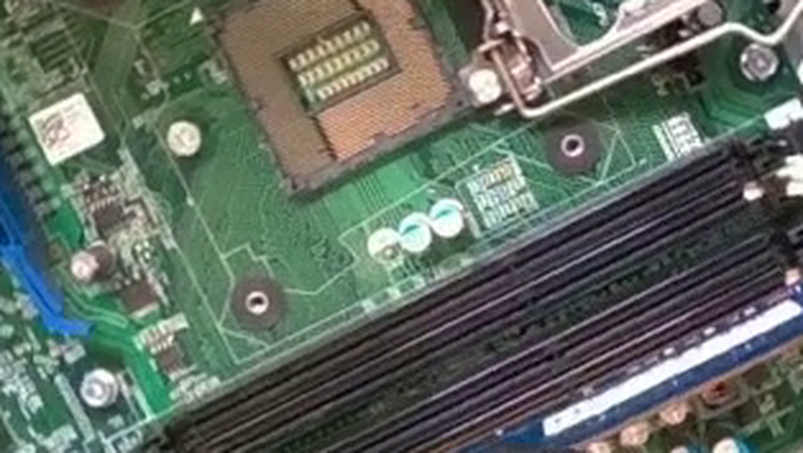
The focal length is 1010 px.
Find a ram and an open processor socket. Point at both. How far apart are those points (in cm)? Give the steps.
Ram: at (704, 364), depth ≈ 18.6 cm
Open processor socket: at (333, 67), depth ≈ 21.4 cm
Difference across the image ≈ 9.2 cm
Depth difference = 21.4 - 18.6 = 2.8 cm
Total distance = sqrt(difference across the image^2 + depth difference^2) = sqrt(9.2^2 + 2.8^2) = 9.6 cm
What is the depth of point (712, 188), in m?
0.21
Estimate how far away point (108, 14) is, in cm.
21.3
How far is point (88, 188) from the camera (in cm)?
21.5
